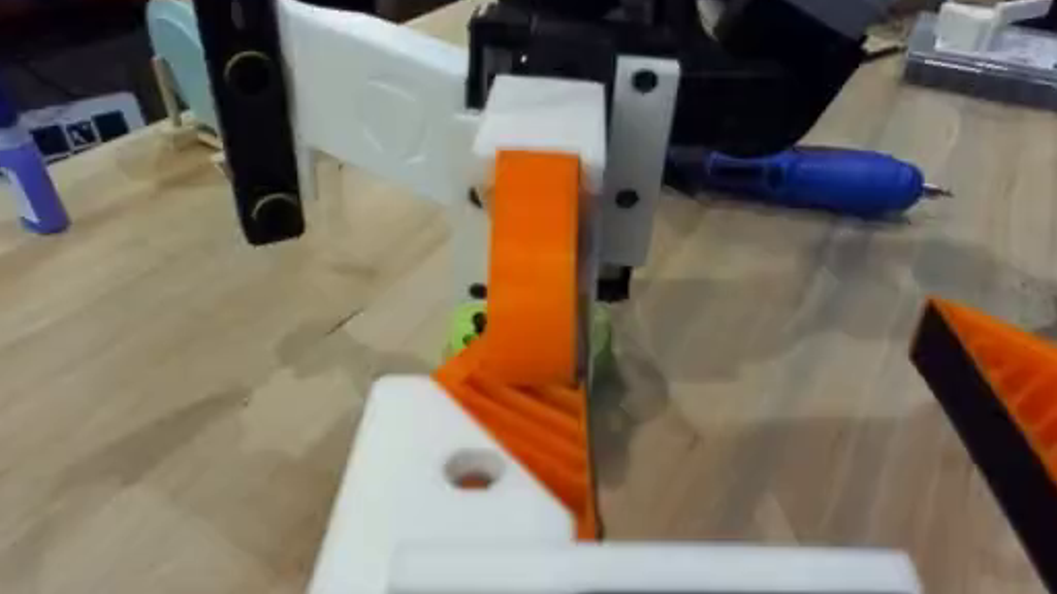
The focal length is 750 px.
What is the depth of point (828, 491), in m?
0.360
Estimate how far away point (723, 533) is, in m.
0.339
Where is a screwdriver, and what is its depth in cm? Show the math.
Pixel: (806, 172)
Opposite edges: (802, 207), (807, 148)
Span in pixels = √((807 - 802)² + (207 - 148)²) = 59 px
True span ≈ 4.4 cm
Distance from the camera = focal length · true span / span in pixels = 750 · 4.4 / 59 = 55.9 cm
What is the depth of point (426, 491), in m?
0.101
